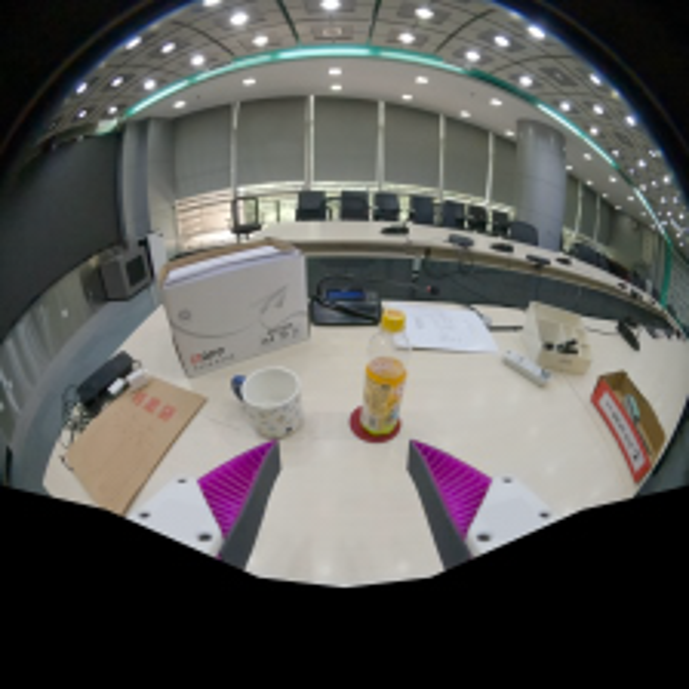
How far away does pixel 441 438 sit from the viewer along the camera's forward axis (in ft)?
1.399

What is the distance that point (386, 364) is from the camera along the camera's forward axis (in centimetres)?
34.3

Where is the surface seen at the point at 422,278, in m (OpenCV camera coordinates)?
(0.594, -0.497, 1.948)

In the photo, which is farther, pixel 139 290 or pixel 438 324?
pixel 139 290

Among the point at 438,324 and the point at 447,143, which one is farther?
the point at 447,143

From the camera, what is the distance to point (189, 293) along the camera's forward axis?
0.445 m

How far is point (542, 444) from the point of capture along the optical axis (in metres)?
0.385

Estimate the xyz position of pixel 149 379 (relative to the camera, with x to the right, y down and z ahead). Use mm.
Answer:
(-469, 87, 512)

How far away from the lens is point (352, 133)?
393.4 centimetres

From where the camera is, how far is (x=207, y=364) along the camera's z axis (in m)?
0.542

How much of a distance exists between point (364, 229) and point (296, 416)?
6.453ft

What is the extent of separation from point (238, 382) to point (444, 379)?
0.418 meters

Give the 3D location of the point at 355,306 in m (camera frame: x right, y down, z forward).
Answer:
(0.029, -0.106, 0.754)

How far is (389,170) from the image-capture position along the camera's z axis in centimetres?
447.1

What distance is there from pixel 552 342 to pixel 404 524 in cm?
56.2

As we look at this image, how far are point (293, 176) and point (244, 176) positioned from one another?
939mm

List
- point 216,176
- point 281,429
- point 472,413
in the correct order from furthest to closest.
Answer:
point 216,176, point 472,413, point 281,429

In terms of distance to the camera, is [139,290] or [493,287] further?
[139,290]

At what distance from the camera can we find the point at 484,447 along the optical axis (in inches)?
15.83

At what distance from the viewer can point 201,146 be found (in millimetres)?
3407

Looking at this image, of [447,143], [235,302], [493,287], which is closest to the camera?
[235,302]

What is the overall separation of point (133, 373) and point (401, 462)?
0.600m

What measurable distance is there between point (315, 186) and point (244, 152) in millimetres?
1571
